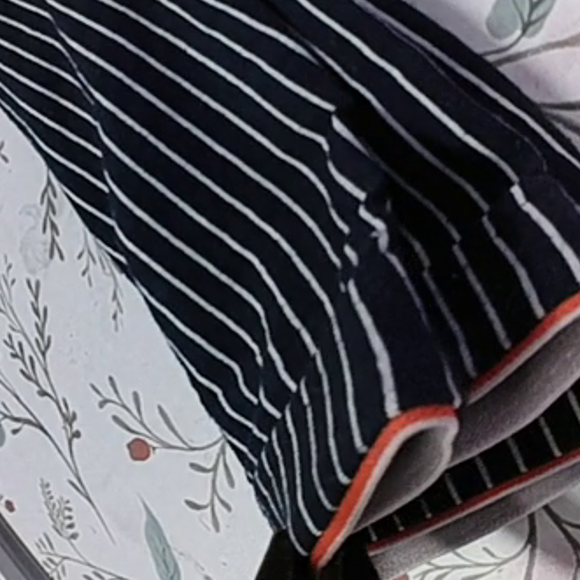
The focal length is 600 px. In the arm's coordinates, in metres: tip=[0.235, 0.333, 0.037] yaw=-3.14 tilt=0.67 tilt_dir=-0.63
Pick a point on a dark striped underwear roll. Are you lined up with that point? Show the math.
Dark striped underwear roll: pixel (423, 323)
Going straight down, the gripper lands at: (390, 485)
Error right in the image ~ 0.022 m
Error up in the image ~ 0.044 m
Image right, in the arm's axes = (cos(yaw), sin(yaw)) = (cos(-3.14), sin(-3.14)) = (-1.000, -0.002)
Image up, in the arm's axes = (-sin(yaw), cos(yaw)) = (0.002, -1.000)
Move = error right * image right + error up * image up = 0.022 * (-1.000, -0.002) + 0.044 * (0.002, -1.000) = (-0.022, -0.044) m
New position = tip + move = (0.235, 0.333) + (-0.022, -0.044) = (0.213, 0.289) m
Distance to move = sqrt((-0.022)**2 + (-0.044)**2) = 0.049 m
Lined up (within 0.02 m)? 0.049 >= 0.02, so no
